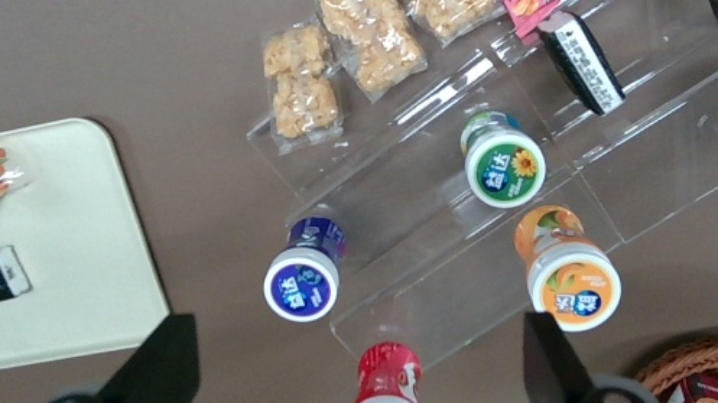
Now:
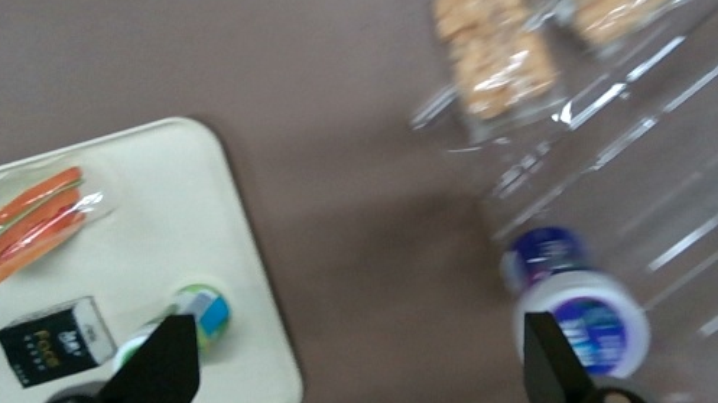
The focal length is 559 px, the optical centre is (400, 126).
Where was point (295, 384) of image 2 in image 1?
[165, 317]
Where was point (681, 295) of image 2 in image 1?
[443, 268]
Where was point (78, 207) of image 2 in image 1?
[2, 179]
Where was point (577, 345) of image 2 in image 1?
[290, 294]
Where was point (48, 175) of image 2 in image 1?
out of view
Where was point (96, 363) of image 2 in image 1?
[13, 295]
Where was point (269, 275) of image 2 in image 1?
[147, 236]
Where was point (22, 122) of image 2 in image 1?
out of view
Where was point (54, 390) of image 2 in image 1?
out of view
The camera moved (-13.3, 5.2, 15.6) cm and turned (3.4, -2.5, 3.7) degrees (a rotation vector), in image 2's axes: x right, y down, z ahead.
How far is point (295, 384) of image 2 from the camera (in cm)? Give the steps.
Match in image 1: (165, 317)
Lens distortion: small
Without the rotation = (165, 317) rotated by (-3.4, 2.5, -3.7) degrees = (202, 365)
Shift in x = 202 - 295 = -93 px
Pixels from centre = 202 - 400 = -198 px
Depth = (focal length * move right - pixels from centre * move ahead) / shift = (559 * (-13.3) - (-198) * 15.6) / (-93) = (-7434.7 - (-3088.8)) / (-93) = -4345.9 / (-93) = 46.7 cm
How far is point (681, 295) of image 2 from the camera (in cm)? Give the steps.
Match in image 1: (443, 268)
Lens distortion: small
Without the rotation = (443, 268) rotated by (-3.4, 2.5, -3.7) degrees = (479, 301)
Shift in x = 479 - 681 = -202 px
Pixels from centre = 479 - 400 = 79 px
Depth = (focal length * move right - pixels from centre * move ahead) / shift = (559 * (-13.3) - 79 * 15.6) / (-202) = (-7434.7 - 1232.4) / (-202) = -8667.1 / (-202) = 42.9 cm
